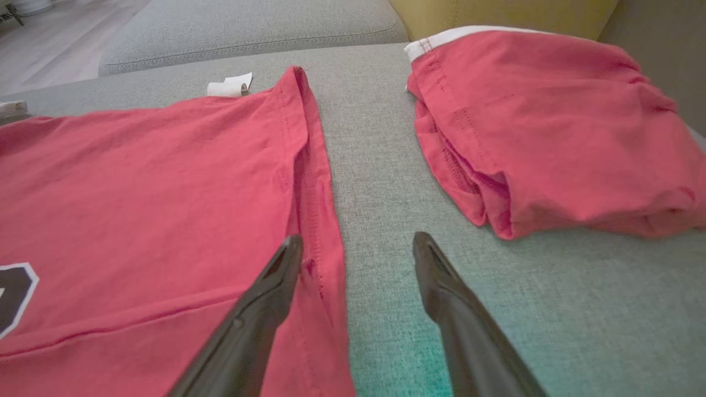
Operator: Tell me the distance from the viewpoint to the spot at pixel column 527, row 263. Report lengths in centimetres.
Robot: 12.9
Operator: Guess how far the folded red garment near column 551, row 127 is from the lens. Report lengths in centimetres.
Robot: 14.1
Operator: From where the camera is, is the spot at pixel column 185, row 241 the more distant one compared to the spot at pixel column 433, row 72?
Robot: no
